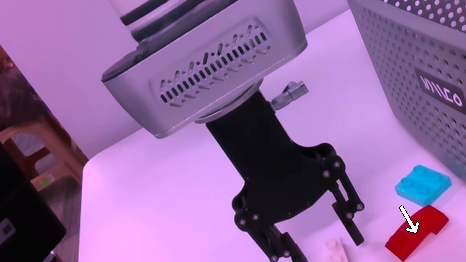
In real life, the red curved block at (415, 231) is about 1.9 inches long.
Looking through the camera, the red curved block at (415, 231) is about 14.0 inches away.
